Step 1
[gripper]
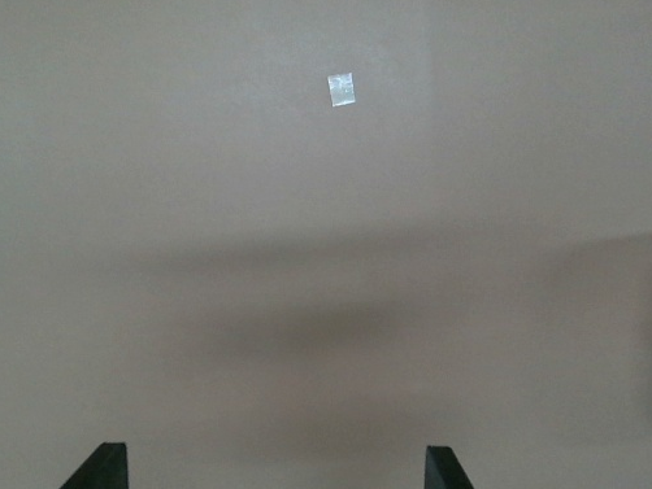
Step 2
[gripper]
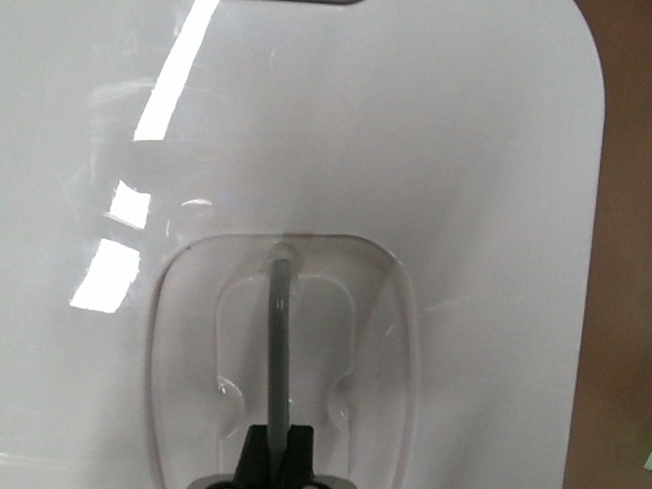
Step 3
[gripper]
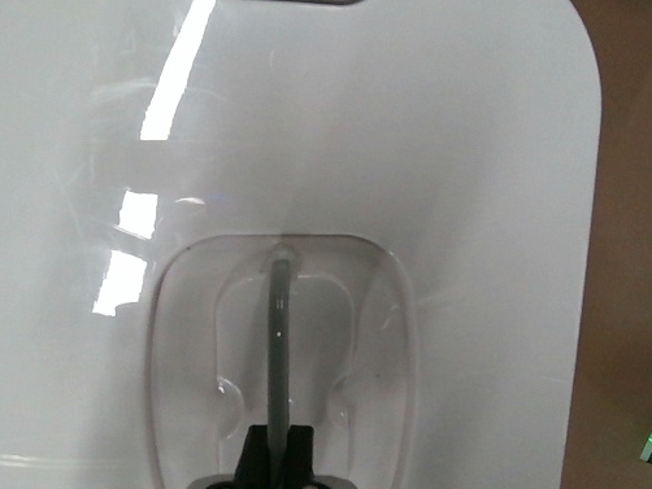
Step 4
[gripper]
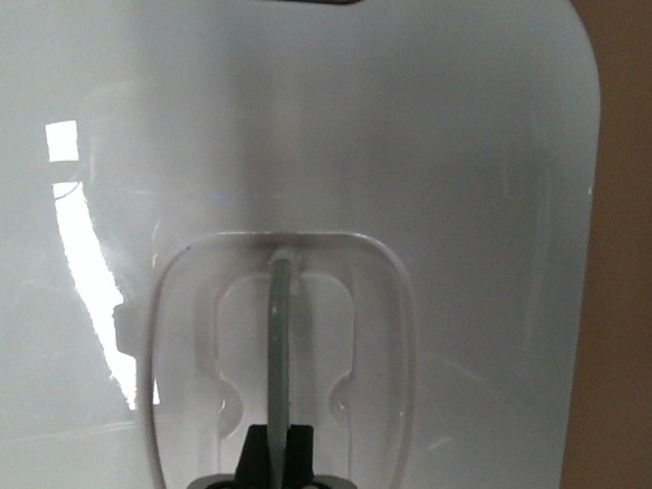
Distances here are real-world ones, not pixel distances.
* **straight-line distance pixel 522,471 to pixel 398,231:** 14.8 cm
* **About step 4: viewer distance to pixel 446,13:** 21.9 cm
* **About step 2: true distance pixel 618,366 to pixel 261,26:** 55.6 cm
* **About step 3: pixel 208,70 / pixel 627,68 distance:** 46.6 cm
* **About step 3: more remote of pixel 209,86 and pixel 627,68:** pixel 627,68
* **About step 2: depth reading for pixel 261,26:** 17.3 cm
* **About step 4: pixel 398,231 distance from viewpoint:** 23.2 cm
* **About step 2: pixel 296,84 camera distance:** 18.0 cm
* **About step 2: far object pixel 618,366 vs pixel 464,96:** pixel 618,366
